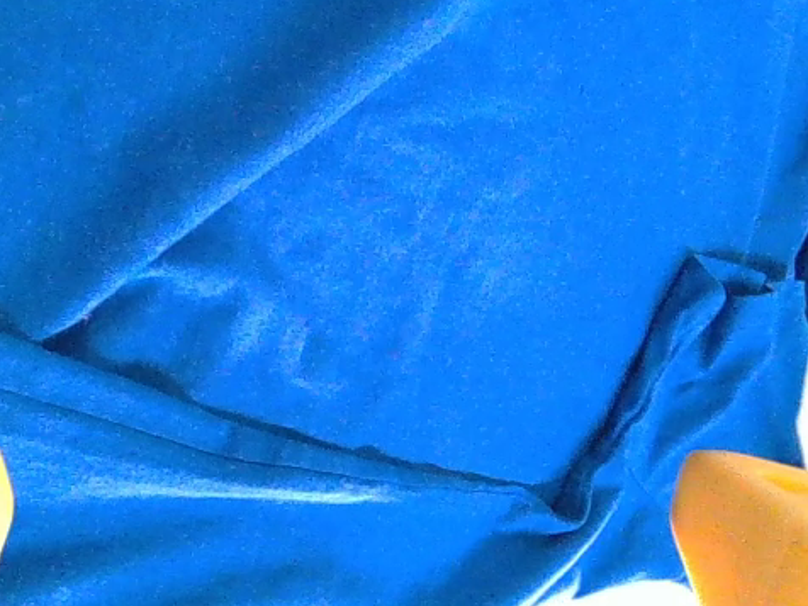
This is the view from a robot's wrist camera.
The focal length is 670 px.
distance from fingertips to the blue cloth at column 348, row 197? Report lengths in centimetres. Return JSON.
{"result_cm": 12.7}
